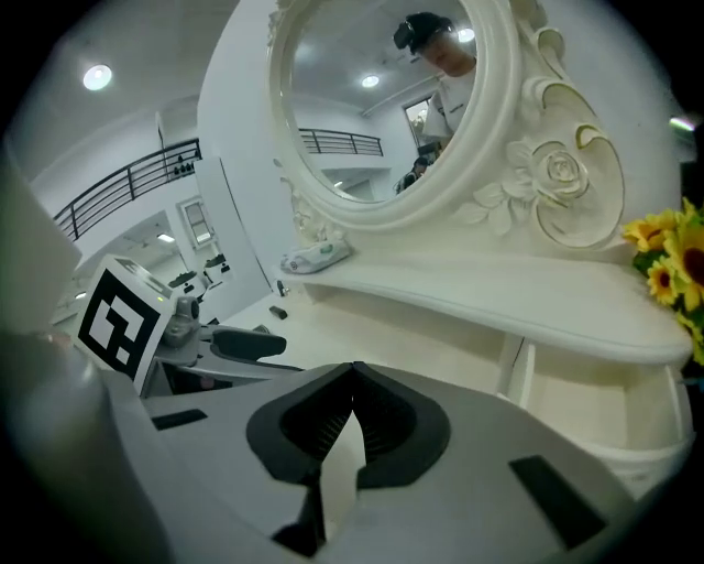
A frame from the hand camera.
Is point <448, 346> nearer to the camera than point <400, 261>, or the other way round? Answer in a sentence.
Point <448, 346> is closer.
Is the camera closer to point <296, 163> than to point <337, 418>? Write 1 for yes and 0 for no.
0
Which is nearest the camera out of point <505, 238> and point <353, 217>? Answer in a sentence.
Pretty sure it's point <505, 238>.
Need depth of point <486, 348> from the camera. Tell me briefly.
Looks like 6.4 in.
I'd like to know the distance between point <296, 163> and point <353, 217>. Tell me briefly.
9.5 in
